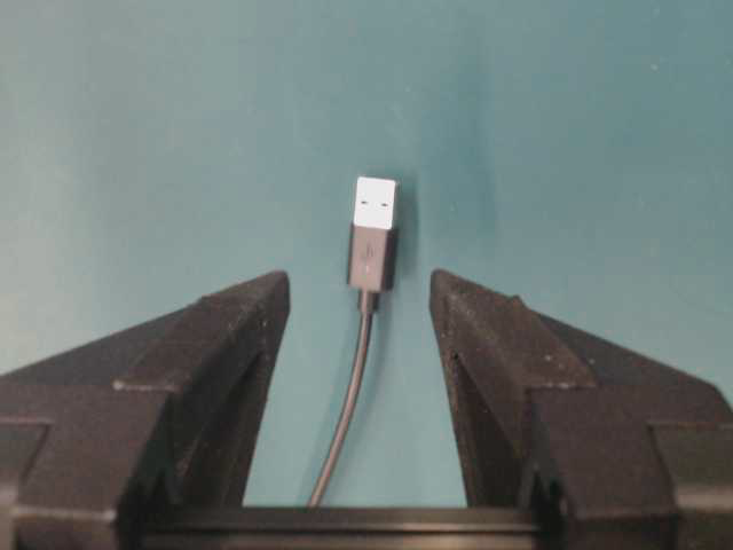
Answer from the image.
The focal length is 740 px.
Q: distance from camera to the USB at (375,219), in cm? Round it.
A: 21 centimetres
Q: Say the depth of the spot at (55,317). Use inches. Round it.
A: 9 inches
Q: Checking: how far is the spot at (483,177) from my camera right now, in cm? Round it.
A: 21 centimetres
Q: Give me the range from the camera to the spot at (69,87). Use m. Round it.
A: 0.22 metres
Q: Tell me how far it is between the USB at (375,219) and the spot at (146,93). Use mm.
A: 78 millimetres
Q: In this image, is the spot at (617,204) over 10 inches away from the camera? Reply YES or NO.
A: NO
